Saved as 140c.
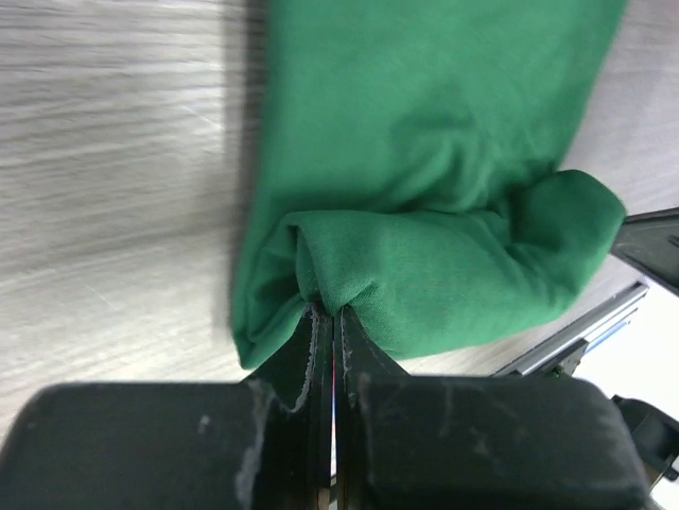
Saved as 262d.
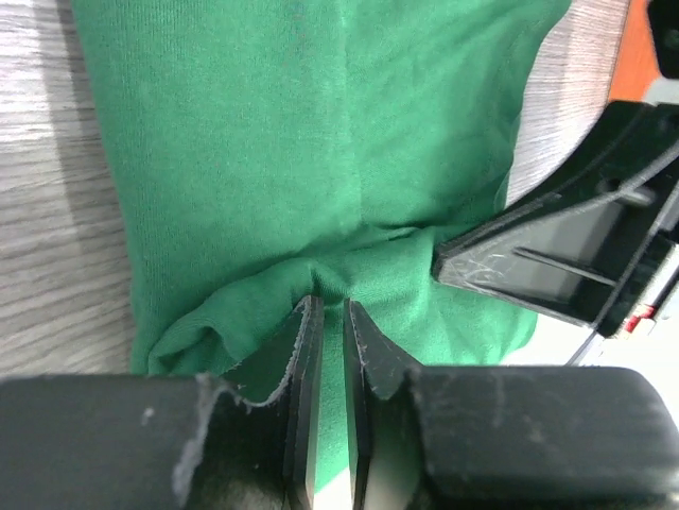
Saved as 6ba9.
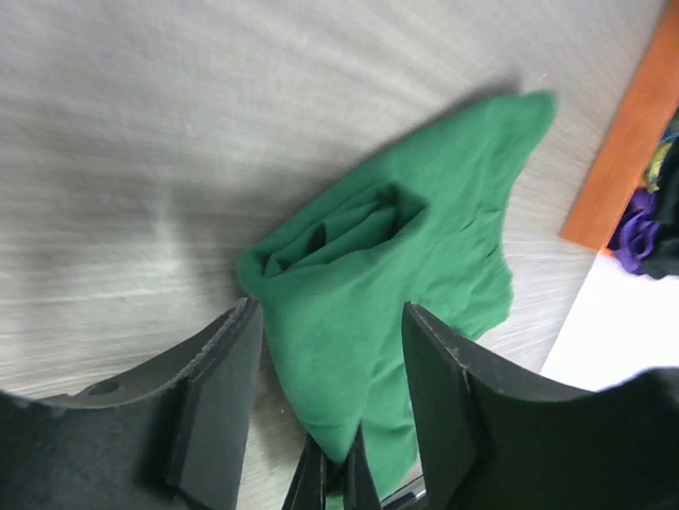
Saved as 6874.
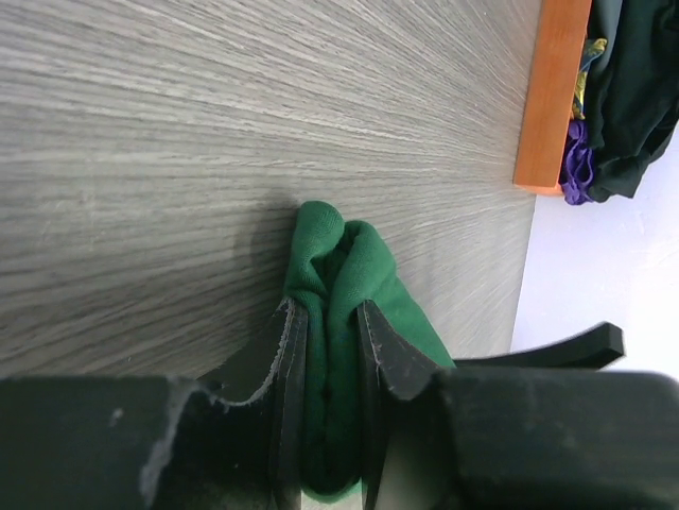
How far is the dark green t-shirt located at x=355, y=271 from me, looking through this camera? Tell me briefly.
143mm, roughly.
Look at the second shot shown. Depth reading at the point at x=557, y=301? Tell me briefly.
Maybe 202mm.
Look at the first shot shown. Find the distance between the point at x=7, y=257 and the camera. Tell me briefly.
Its depth is about 120mm.
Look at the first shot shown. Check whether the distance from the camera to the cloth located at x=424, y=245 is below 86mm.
No.
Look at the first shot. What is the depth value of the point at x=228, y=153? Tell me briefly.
Close to 146mm.
